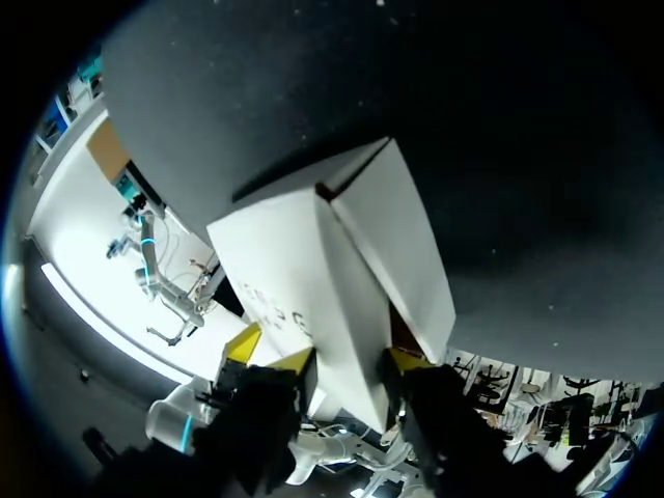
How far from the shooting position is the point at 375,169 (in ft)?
0.208

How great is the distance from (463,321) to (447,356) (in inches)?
35.87

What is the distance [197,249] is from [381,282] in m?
3.297

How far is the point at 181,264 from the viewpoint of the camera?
2382 millimetres

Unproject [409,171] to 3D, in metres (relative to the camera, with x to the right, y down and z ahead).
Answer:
(0.024, -0.037, 0.077)

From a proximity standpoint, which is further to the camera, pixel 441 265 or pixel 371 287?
pixel 441 265

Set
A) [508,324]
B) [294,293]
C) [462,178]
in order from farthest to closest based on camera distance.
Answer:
[508,324] > [294,293] > [462,178]

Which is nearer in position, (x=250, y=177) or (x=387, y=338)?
(x=387, y=338)

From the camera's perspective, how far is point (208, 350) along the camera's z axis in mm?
2656

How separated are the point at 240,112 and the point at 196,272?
3.263 metres

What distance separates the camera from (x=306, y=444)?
522 millimetres

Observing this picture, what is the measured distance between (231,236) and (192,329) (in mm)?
3261

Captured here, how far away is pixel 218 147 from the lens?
124 mm

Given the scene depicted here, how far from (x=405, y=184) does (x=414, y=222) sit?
0.016 m

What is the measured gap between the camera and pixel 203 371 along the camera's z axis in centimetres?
254.7

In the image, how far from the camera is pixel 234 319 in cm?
305.1

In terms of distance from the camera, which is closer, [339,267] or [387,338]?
[339,267]

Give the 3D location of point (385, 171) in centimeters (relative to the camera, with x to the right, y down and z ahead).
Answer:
(1.3, -3.1, 6.7)

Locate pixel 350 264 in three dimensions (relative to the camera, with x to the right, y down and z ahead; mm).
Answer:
(1, -1, 71)

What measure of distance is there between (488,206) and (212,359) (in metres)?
3.703

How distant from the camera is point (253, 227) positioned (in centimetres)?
9.4

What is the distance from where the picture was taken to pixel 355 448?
68.8cm

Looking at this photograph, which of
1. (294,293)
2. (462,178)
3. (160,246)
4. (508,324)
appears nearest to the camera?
(462,178)
